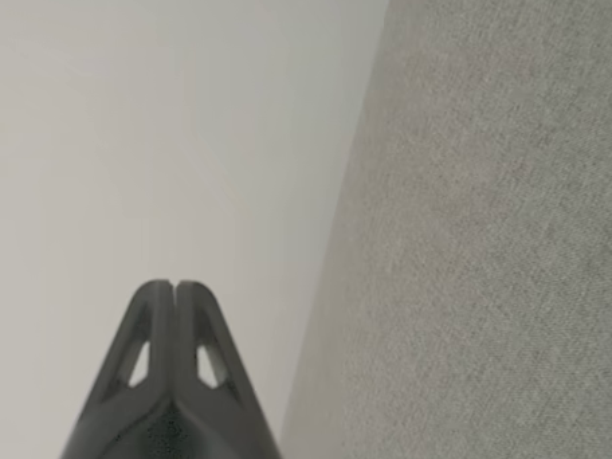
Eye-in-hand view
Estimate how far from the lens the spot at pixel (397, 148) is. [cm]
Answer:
About 32.2 centimeters.
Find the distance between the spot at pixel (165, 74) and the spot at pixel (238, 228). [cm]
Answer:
I'd say 17.2 centimeters.
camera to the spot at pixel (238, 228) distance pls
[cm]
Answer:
About 65.7 centimeters from the camera.
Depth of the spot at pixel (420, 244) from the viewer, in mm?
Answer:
It's about 295 millimeters away.
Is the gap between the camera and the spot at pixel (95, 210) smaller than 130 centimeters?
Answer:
Yes.
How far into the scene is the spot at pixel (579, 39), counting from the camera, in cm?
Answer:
Somewhere near 20.7 centimeters.
